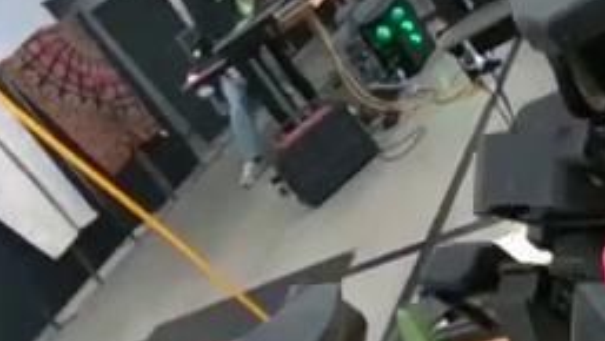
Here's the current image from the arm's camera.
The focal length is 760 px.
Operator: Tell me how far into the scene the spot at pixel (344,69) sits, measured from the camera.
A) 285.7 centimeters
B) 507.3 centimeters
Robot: B)
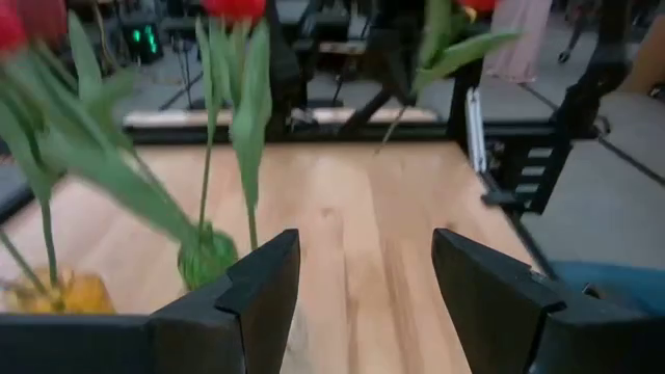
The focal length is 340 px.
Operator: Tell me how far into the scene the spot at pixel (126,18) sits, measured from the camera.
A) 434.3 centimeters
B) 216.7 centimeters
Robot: A)
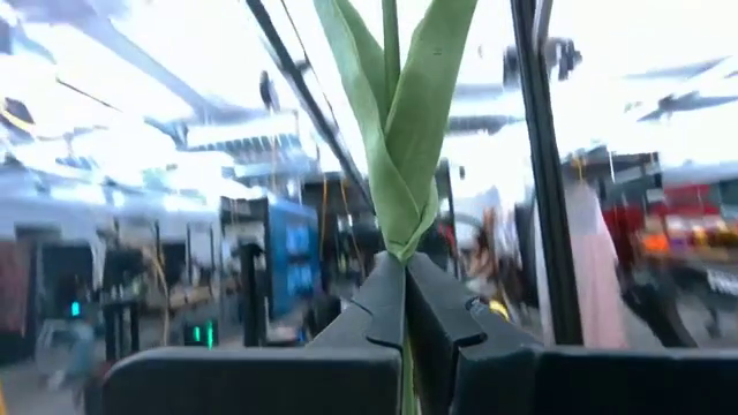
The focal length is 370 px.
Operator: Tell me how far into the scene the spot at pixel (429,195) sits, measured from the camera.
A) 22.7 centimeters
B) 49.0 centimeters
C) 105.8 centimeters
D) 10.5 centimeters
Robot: D)
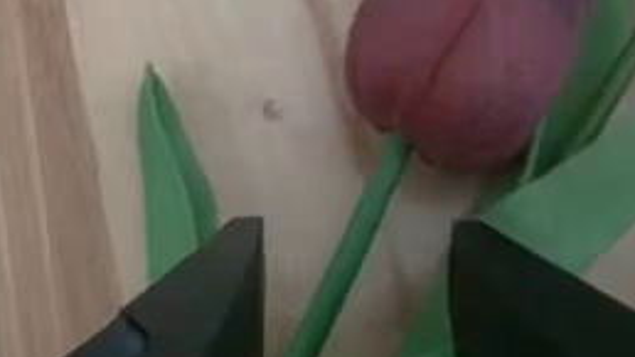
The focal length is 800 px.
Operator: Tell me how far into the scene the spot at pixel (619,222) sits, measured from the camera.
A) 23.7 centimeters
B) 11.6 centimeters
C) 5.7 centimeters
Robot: B)
